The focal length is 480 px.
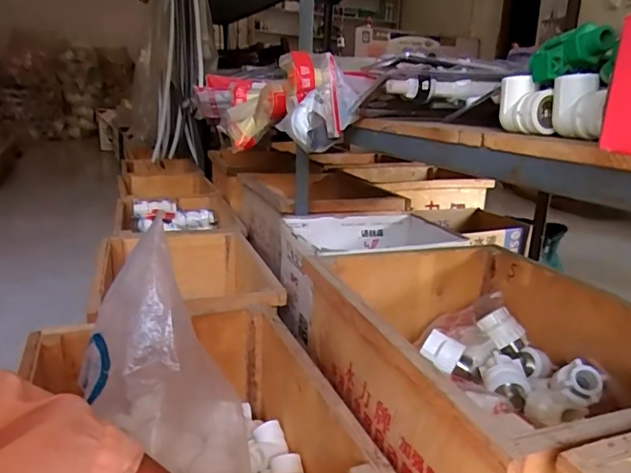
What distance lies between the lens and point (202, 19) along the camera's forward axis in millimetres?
1914

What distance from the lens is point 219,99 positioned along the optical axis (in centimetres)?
123.1

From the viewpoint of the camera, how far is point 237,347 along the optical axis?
0.805 meters

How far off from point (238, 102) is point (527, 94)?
80.6 cm

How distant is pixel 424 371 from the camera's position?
0.416 m

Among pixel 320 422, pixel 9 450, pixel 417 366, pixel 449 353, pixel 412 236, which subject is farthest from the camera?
pixel 412 236

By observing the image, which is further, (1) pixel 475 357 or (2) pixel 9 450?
(1) pixel 475 357

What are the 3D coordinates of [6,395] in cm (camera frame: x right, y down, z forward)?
(-16.5, 8.5, 25.8)

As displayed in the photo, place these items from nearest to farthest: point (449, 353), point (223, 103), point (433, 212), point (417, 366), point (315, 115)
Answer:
point (417, 366), point (449, 353), point (315, 115), point (223, 103), point (433, 212)

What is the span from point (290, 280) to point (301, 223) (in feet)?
0.415

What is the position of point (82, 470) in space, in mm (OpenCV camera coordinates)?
(-126, 126, 260)

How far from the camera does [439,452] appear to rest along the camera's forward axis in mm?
422

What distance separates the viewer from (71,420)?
0.903ft

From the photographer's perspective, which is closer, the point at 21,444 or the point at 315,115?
the point at 21,444

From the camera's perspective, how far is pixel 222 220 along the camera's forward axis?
1583 mm

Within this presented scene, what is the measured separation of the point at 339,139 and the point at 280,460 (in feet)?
1.505

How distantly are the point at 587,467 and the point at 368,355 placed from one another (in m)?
0.257

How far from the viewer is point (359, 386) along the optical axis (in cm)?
56.4

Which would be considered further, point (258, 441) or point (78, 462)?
point (258, 441)

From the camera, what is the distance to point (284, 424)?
28.78 inches

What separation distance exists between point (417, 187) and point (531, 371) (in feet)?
2.709

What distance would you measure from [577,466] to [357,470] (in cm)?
20.8

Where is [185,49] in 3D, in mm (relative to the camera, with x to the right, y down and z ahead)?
(-499, -721, 1858)
